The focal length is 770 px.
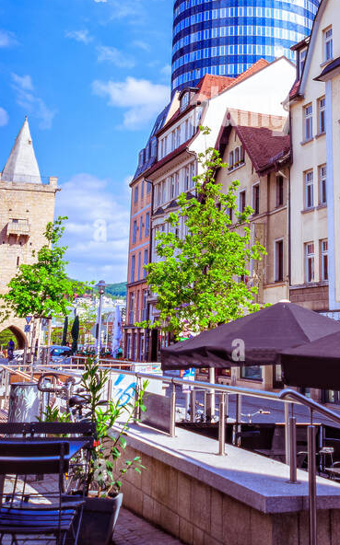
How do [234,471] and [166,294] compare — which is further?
[166,294]

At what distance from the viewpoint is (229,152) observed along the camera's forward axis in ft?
146

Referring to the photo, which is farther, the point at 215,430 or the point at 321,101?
the point at 321,101

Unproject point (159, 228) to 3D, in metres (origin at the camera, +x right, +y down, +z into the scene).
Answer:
(-0.72, -3.31, 57.47)

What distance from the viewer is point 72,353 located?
152ft

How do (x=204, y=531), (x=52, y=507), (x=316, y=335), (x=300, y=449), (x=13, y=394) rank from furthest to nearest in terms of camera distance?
(x=13, y=394), (x=300, y=449), (x=316, y=335), (x=204, y=531), (x=52, y=507)

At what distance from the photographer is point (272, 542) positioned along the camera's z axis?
587cm

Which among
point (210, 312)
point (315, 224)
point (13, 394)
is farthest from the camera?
point (315, 224)

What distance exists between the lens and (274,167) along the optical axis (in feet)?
122

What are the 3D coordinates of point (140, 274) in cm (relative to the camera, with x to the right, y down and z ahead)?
(-231, 7, 6303)

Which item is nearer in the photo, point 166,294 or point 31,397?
point 31,397

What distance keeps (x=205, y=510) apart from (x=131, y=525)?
6.48ft

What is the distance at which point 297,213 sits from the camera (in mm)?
34894

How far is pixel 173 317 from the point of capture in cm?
2721

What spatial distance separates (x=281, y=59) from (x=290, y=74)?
1347 mm

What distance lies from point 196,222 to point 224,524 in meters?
21.6

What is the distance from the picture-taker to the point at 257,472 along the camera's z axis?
6.96m

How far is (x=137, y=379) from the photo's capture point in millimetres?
11907

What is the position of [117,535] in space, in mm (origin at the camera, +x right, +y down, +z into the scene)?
(-522, 2709, 8630)

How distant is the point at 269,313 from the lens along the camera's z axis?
11499 millimetres

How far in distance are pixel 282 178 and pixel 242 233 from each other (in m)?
4.73

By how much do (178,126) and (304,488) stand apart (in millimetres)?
51143

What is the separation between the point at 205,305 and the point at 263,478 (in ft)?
65.5
